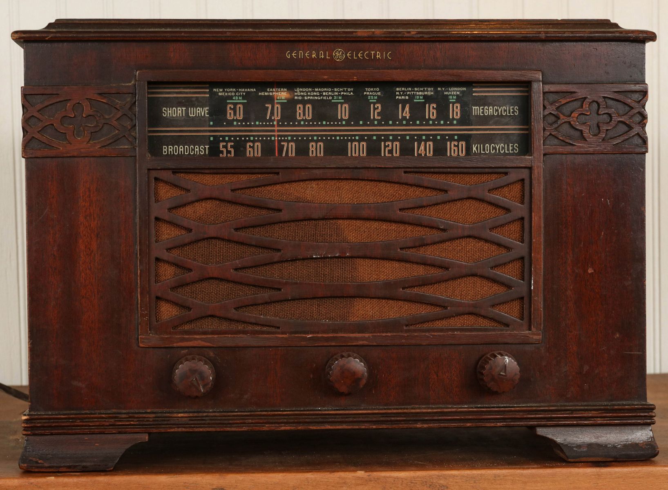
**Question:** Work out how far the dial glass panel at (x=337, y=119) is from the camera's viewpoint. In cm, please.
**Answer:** around 68.3 centimeters

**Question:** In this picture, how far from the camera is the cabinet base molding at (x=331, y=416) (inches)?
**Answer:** around 26.8 inches

